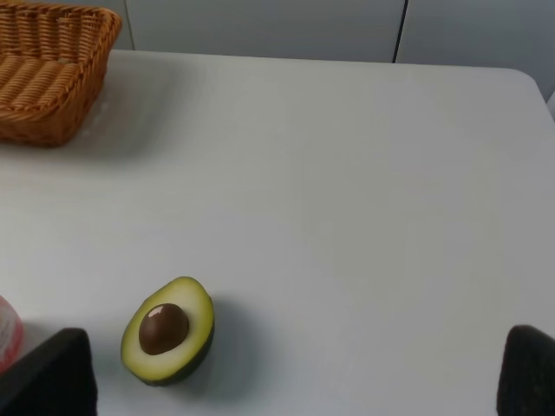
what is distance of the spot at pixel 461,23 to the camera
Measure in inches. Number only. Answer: 28.7
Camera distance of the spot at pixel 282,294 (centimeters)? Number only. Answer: 43.0
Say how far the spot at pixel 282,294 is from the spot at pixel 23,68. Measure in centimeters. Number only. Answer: 41.8
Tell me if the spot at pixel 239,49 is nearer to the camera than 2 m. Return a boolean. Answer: true
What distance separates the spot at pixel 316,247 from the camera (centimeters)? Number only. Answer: 46.4
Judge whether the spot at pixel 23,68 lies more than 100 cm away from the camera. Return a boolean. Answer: false
